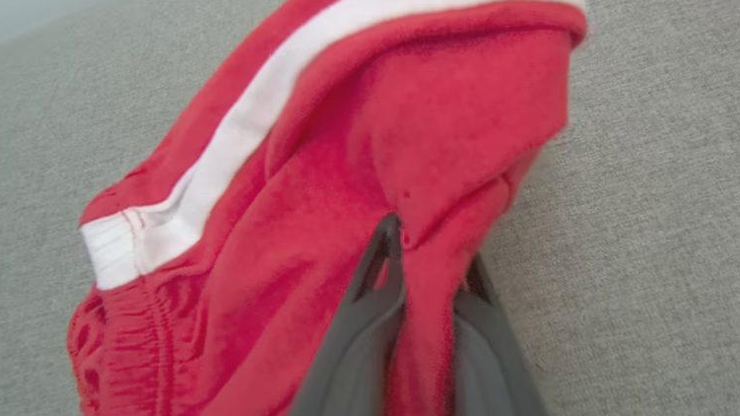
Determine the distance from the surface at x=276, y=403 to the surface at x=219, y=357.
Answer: 2.1 cm
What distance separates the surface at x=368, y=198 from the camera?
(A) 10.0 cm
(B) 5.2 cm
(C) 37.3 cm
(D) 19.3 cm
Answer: A
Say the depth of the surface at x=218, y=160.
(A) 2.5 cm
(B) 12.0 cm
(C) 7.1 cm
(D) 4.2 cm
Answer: B
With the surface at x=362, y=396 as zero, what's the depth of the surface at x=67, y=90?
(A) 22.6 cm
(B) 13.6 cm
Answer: A
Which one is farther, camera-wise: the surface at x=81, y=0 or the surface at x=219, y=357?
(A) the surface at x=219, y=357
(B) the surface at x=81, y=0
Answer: B
